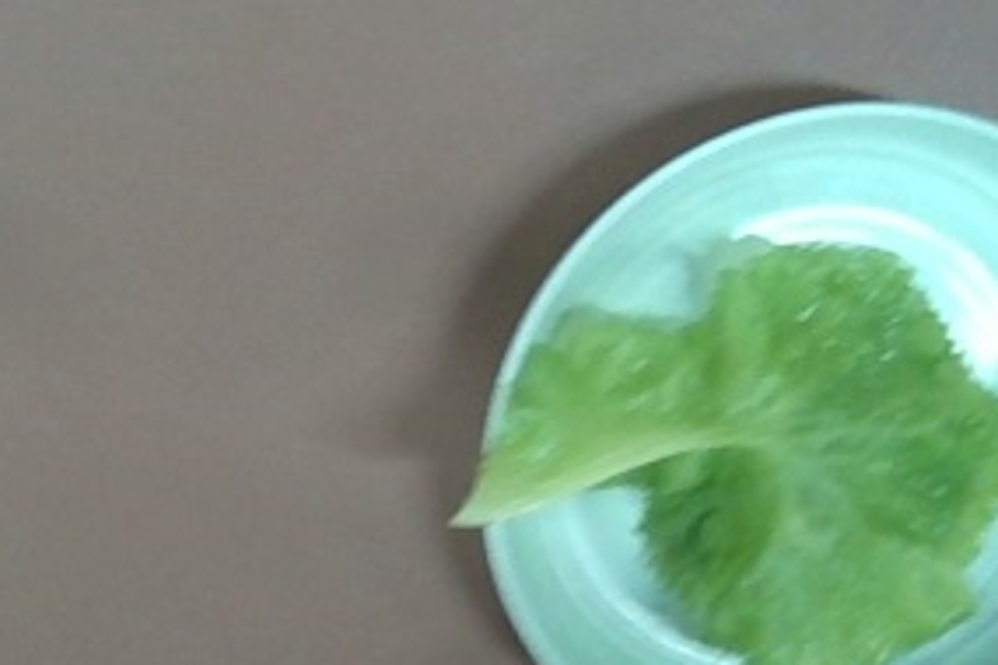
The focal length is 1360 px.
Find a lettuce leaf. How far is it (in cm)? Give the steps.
Pixel: (810, 442)
Opposite edges: (681, 608), (874, 251)
Apparent span = √((874 - 681)² + (608 - 251)²) = 406 px
Actual span ≈ 11.6 cm
Distance = focal length · actual span / apparent span = 1360 · 11.6 / 406 = 38.9 cm
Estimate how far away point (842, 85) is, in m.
0.375
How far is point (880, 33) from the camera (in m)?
0.372
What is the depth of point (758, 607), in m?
0.384
